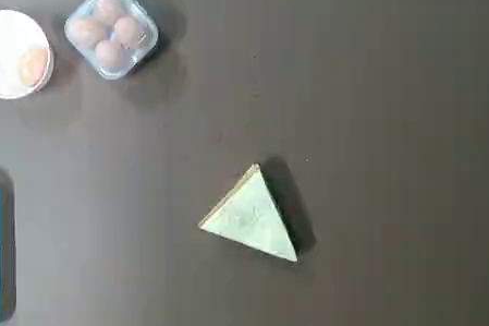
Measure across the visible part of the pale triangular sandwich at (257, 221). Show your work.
True span ≈ 13.2 cm
Edges: (227, 194), (297, 258)
Span in the image = √((297 - 227)² + (258 - 194)²) = 95 px
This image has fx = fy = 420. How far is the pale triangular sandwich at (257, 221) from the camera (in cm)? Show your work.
Distance = focal length · true span / span in the image = 420 · 13.2 / 95 = 58.4 cm
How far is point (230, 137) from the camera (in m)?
0.618
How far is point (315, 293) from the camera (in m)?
0.637
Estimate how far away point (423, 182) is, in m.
0.617
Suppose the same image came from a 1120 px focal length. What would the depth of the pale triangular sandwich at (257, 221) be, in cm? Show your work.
Distance = focal length · true span / span in the image = 1120 · 13.2 / 95 = 155.6 cm
